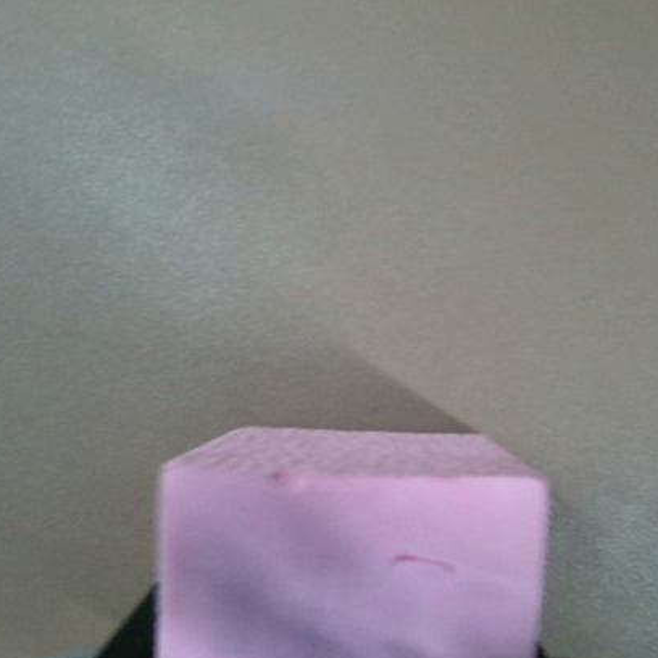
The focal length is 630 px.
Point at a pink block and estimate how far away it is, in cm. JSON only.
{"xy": [350, 587], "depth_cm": 9.6}
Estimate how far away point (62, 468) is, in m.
0.158
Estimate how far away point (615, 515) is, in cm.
15.7
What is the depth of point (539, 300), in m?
0.155
